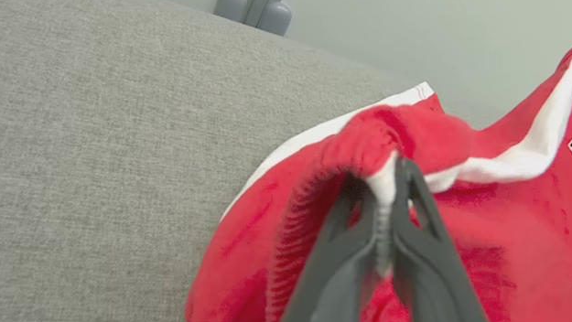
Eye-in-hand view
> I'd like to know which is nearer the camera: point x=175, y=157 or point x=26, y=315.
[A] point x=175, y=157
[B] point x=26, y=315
B
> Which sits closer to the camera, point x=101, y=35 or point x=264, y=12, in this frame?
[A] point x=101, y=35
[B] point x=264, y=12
A
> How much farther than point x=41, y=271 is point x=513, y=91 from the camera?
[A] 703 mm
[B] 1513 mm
A
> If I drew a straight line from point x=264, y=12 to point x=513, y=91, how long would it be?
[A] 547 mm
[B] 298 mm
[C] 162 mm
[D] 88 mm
A
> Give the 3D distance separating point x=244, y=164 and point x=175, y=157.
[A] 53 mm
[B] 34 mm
B
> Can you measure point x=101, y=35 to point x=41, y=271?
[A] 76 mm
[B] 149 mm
B
